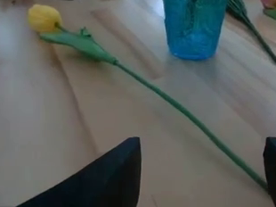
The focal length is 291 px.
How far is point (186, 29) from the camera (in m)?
0.288
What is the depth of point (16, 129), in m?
0.219
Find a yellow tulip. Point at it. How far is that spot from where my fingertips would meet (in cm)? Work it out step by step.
Where the fingertips would meet: pixel (206, 149), depth ≈ 10.9 cm
Yellow tulip: pixel (44, 19), depth ≈ 32.6 cm
Ahead = object depth − fingertip depth = 32.6 − 10.9 = 21.7 cm
Right of the fingertips ≈ -16.2 cm
Down from the fingertips ≈ -10.9 cm
Distance = √(ahead² + right² + down²) = √(21.7² + (-16.2)² + (-10.9)²) = 29.2 cm
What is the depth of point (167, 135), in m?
0.217
